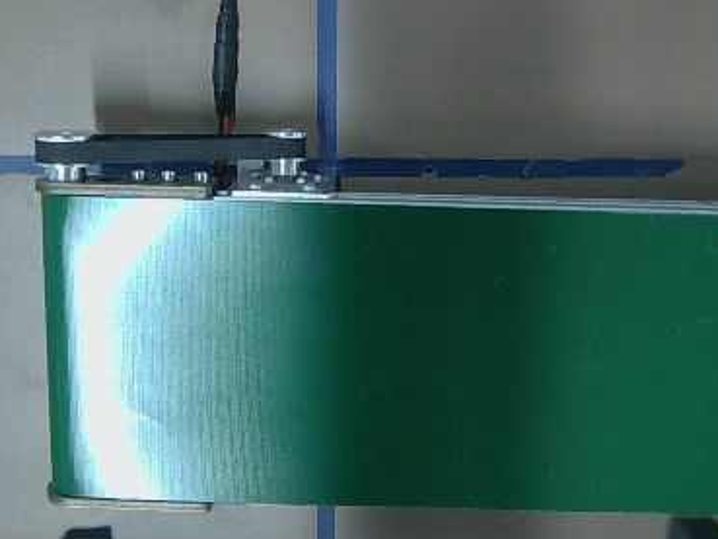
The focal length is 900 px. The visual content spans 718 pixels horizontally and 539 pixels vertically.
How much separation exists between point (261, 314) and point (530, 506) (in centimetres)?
15.9

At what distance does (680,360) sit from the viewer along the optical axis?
0.428m

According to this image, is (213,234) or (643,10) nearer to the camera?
(213,234)

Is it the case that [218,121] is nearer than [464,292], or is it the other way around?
[464,292]

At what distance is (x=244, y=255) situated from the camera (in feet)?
1.348

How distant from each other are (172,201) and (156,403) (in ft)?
0.321

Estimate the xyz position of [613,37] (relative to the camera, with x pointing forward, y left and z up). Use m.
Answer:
(0.462, -0.130, 0.118)

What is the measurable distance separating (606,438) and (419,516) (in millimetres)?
138

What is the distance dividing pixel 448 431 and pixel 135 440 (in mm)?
149

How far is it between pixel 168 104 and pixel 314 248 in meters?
0.121

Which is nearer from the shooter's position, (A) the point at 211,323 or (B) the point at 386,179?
(A) the point at 211,323

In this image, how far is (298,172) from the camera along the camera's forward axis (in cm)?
43.5

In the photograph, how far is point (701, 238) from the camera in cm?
41.3

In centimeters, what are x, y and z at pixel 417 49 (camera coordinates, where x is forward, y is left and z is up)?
(46.0, -3.0, 11.3)

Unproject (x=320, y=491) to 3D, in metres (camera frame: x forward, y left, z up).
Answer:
(0.440, 0.019, -0.106)

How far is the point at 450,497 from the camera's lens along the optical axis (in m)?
0.442

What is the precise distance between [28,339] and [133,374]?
105 mm

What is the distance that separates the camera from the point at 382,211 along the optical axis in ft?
1.335

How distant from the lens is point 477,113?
0.469 m

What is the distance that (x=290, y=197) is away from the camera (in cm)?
40.7

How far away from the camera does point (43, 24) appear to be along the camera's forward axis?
1.473 feet
